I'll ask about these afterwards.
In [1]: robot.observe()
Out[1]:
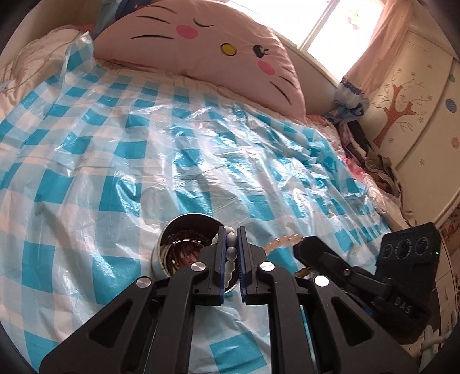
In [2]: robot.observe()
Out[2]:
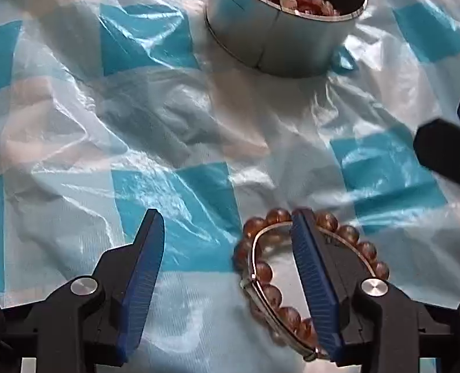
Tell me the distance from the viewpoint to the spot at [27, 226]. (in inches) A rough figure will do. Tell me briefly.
Depth: 5 inches.
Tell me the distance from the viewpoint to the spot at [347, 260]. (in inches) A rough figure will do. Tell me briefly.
Roughly 4 inches from the viewpoint.
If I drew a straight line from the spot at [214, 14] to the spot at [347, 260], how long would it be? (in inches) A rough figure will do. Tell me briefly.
Around 7 inches, point to point.
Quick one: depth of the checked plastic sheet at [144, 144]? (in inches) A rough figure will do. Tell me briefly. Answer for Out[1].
Roughly 11 inches from the viewpoint.
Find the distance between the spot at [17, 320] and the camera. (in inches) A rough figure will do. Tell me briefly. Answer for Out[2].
Roughly 3 inches from the viewpoint.
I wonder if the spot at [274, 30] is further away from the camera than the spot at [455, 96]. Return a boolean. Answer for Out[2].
false
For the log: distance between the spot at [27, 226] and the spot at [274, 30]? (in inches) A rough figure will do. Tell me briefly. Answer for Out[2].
Around 6 inches, point to point.
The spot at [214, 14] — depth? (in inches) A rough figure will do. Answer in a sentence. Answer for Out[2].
It's about 8 inches away.
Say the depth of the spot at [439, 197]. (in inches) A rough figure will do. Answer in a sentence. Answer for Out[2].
I'd estimate 7 inches.
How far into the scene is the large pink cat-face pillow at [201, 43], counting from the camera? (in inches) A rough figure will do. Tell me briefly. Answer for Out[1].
Looks like 21 inches.
